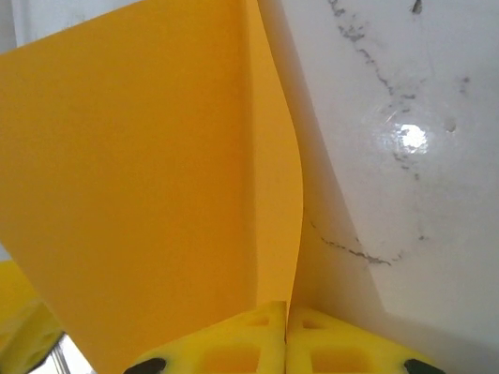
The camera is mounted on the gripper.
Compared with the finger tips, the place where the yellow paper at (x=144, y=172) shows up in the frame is higher.
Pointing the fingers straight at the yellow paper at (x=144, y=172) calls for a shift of 3.9 centimeters to the left and 3.2 centimeters up.
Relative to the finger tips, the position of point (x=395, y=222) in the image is higher.
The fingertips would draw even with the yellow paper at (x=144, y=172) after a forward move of 2.1 centimeters.
